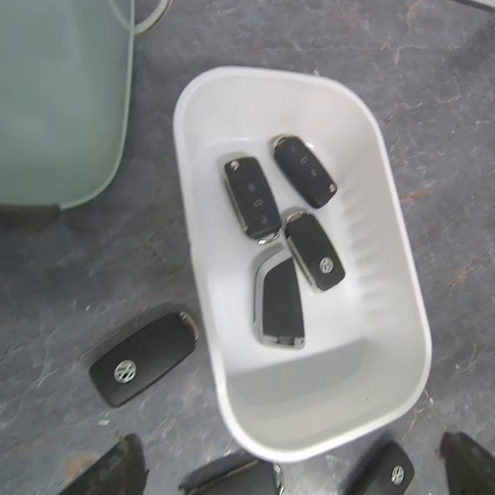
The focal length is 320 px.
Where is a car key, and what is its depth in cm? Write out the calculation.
Pixel: (250, 193)
Endpoints: (234, 207), (271, 192)
Size in pixels = √((271 - 234)² + (207 - 192)²) = 40 px
Real size ≈ 3.4 cm
Depth = focal length × real size / size in pixels = 320 × 3.4 / 40 = 27.2 cm
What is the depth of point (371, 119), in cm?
26.3
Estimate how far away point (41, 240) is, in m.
0.215
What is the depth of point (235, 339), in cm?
24.7
